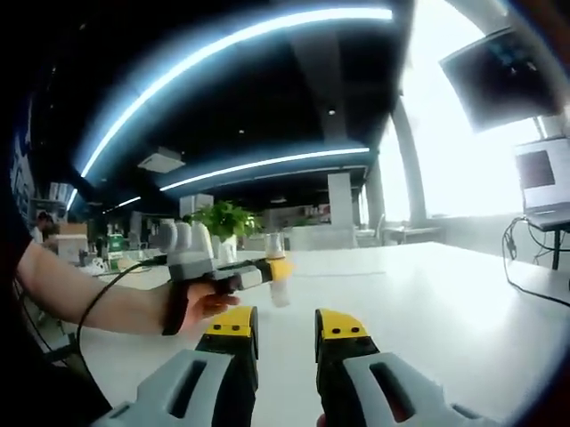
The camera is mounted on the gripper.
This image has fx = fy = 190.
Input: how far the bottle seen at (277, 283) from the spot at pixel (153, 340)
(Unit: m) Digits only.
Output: 0.22
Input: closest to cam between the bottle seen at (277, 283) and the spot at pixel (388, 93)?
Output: bottle seen at (277, 283)
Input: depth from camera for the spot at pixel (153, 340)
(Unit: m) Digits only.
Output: 0.17
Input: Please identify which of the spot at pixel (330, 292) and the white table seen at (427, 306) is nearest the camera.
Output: white table seen at (427, 306)
